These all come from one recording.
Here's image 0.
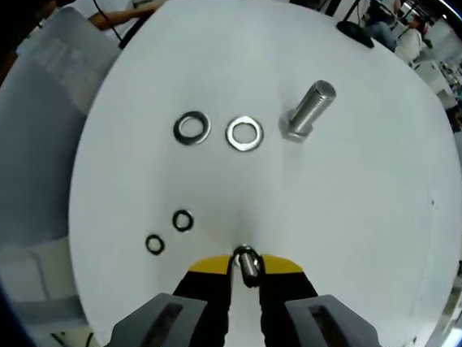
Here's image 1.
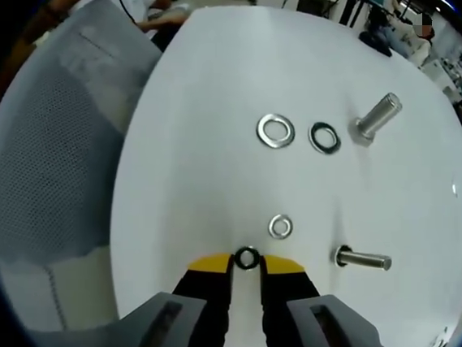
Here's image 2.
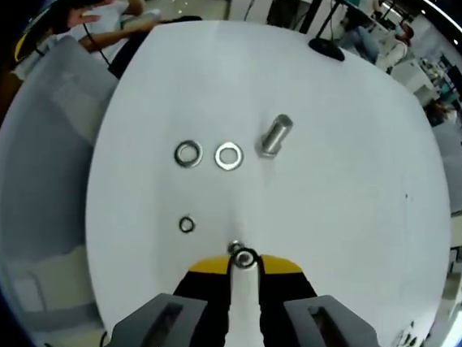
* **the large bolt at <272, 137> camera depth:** 0.178 meters
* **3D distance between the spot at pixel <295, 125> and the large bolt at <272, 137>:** 0.082 meters
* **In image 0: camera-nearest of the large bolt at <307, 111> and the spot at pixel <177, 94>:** The large bolt at <307, 111>
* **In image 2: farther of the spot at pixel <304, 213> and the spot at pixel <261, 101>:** The spot at pixel <261, 101>
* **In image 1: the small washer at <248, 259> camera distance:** 0.118 meters
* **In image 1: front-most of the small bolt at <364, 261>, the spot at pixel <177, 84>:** The small bolt at <364, 261>
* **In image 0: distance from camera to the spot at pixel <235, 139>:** 0.154 meters
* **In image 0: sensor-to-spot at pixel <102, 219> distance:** 0.135 meters
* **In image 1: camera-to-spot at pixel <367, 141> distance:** 0.134 meters
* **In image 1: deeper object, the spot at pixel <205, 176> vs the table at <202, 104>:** The table at <202, 104>
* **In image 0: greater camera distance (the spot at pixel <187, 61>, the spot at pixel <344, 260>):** The spot at pixel <187, 61>
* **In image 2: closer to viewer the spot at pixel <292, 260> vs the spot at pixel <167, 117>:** The spot at pixel <292, 260>
